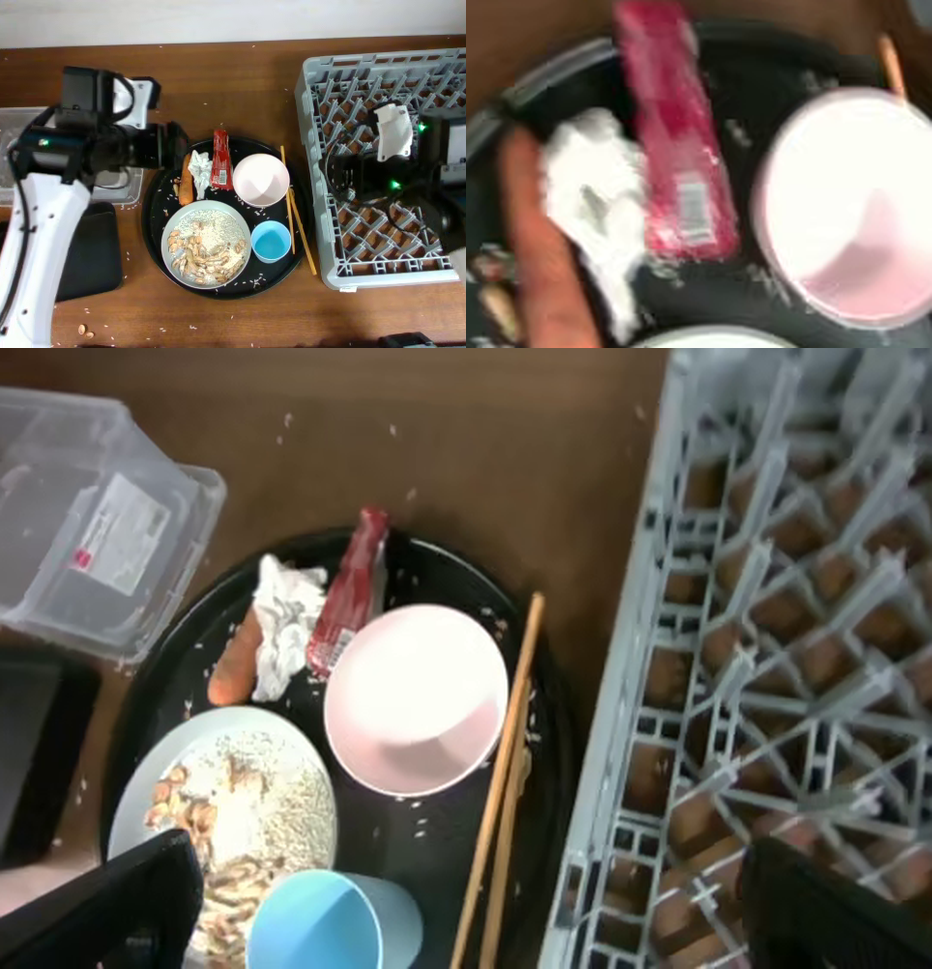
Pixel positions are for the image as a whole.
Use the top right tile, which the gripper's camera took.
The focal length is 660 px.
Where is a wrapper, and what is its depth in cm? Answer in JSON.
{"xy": [667, 128], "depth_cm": 33.0}
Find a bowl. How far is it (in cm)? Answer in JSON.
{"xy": [859, 207], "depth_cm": 39.2}
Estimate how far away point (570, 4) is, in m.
0.35
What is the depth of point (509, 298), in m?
0.31
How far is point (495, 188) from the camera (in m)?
0.32
